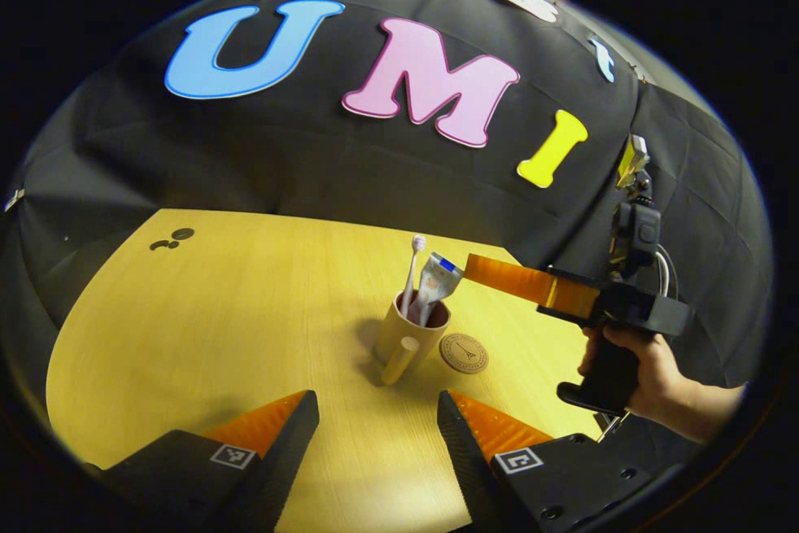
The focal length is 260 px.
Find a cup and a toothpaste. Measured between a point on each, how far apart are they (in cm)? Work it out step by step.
Cup: at (407, 341), depth ≈ 26.9 cm
Toothpaste: at (439, 276), depth ≈ 28.5 cm
Offset in the image plane ≈ 8.7 cm
Depth offset = 28.5 - 26.9 = 1.6 cm
Straight-line distance = √(offset in the image plane² + depth offset²) = √(8.7² + 1.6²) = 8.8 cm
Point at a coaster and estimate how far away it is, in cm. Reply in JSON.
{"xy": [465, 355], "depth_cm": 40.1}
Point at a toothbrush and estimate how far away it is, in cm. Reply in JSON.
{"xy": [403, 308], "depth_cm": 31.1}
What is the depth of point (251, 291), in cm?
37.8
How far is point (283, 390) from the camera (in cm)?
26.4
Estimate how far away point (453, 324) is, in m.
0.466
